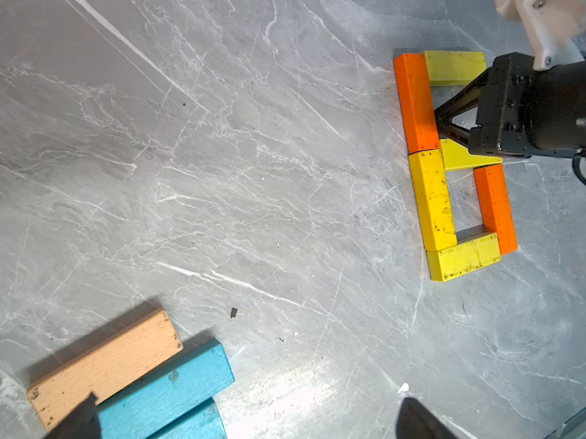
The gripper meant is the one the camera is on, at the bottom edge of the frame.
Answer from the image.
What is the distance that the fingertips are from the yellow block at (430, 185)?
About 305 millimetres.

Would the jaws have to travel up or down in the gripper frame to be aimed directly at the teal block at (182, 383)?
Down.

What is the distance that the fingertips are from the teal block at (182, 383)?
About 155 millimetres.

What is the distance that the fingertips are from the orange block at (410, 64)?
About 343 millimetres.

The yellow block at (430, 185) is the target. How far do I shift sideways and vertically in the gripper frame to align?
174 millimetres right, 31 millimetres down.

